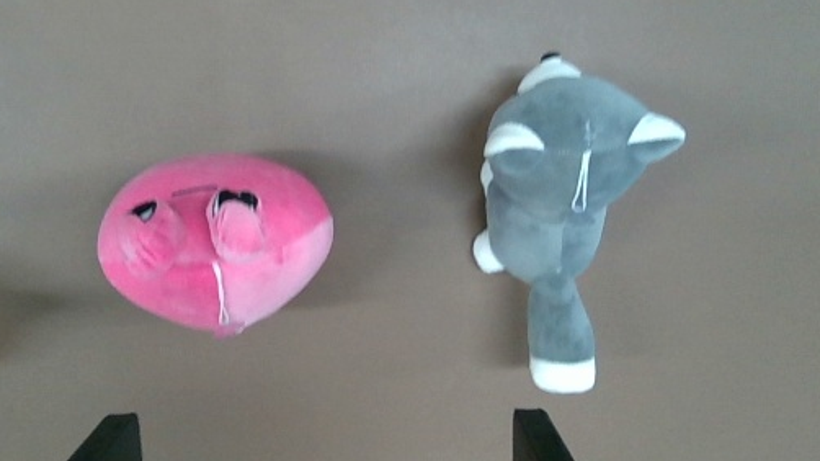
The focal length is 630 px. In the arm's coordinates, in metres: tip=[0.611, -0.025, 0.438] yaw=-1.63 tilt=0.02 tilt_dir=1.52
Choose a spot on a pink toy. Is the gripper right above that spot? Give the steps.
Pink toy: pixel (211, 239)
Where the gripper would land: (362, 201)
Offset right in the image ≈ -0.102 m
Offset up in the image ≈ -0.005 m
Image right, in the arm's axes = (cos(yaw), sin(yaw)) = (cos(-1.63), sin(-1.63)) = (-0.059, -0.998)
Image up, in the arm's axes = (-sin(yaw), cos(yaw)) = (0.998, -0.059)
Move = offset right * image right + offset up * image up = -0.102 * (-0.059, -0.998) + (-0.005) * (0.998, -0.059) = (0.001, 0.102) m
Goal = tip + move = (0.611, -0.025) + (0.001, 0.102) = (0.612, 0.077) m
Distance to move = sqrt(0.001^2 + 0.102^2) = 0.102 m
Lined up (within 0.02 m)? 0.102 >= 0.02, so no
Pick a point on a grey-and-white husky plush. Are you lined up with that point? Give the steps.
Grey-and-white husky plush: pixel (570, 141)
Where the gripper would land: (362, 201)
Offset right in the image ≈ 0.150 m
Offset up in the image ≈ 0.060 m
Image right, in the arm's axes = (cos(yaw), sin(yaw)) = (cos(-1.63), sin(-1.63)) = (-0.059, -0.998)
Image up, in the arm's axes = (-sin(yaw), cos(yaw)) = (0.998, -0.059)
Move = offset right * image right + offset up * image up = 0.150 * (-0.059, -0.998) + 0.060 * (0.998, -0.059) = (0.051, -0.153) m
Goal = tip + move = (0.611, -0.025) + (0.051, -0.153) = (0.662, -0.178) m
Distance to move = sqrt(0.051^2 + (-0.153)^2) = 0.161 m
Lined up (within 0.02 m)? 0.161 >= 0.02, so no
